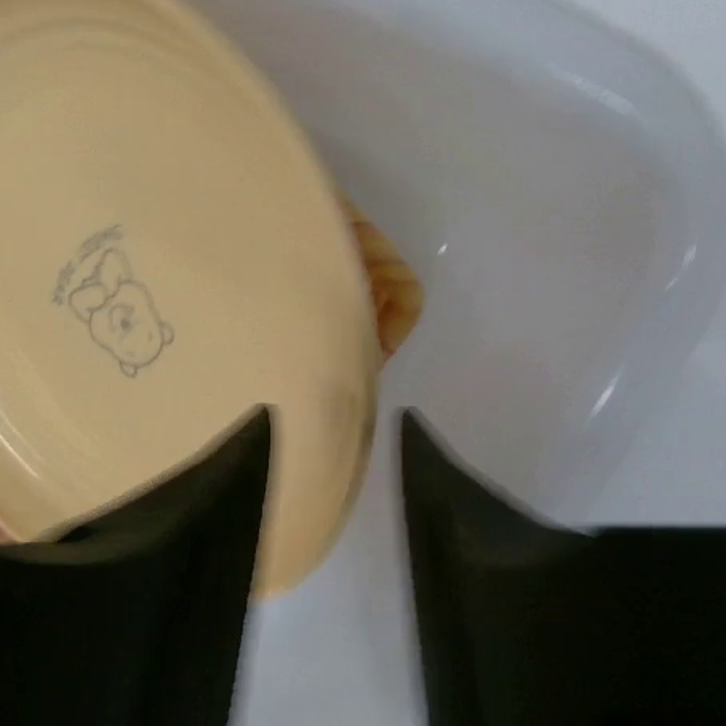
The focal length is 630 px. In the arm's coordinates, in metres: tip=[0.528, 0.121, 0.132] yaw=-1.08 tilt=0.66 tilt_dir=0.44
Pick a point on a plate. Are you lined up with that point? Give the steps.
Plate: pixel (101, 250)
Where the gripper would land, going straight down: (336, 350)
Gap right in the picture ≈ -0.075 m
Gap up in the picture ≈ 0.036 m
Picture right, in the arm's axes = (cos(yaw), sin(yaw)) = (cos(-1.08), sin(-1.08)) = (0.471, -0.882)
Picture up, in the arm's axes = (-sin(yaw), cos(yaw)) = (0.882, 0.471)
Move = gap right * picture right + gap up * picture up = -0.075 * (0.471, -0.882) + 0.036 * (0.882, 0.471) = (-0.004, 0.083) m
New position = tip + move = (0.528, 0.121) + (-0.004, 0.083) = (0.524, 0.204) m
Distance to move = sqrt((-0.004)^2 + 0.083^2) = 0.083 m
Lined up (within 0.02 m)? 0.083 >= 0.02, so no
